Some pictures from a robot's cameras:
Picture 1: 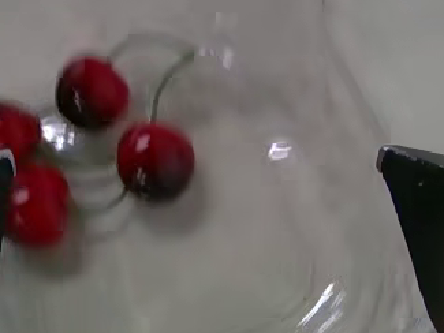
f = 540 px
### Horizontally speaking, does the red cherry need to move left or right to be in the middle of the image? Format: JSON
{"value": "right"}

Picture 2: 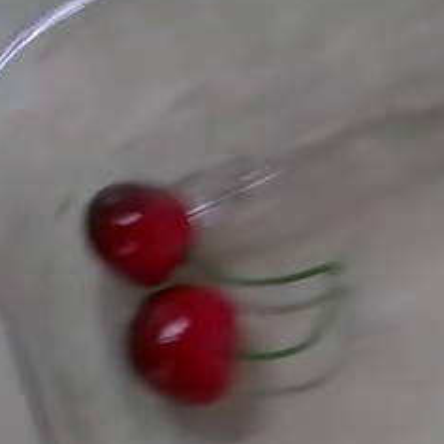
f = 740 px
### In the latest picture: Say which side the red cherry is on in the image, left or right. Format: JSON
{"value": "left"}

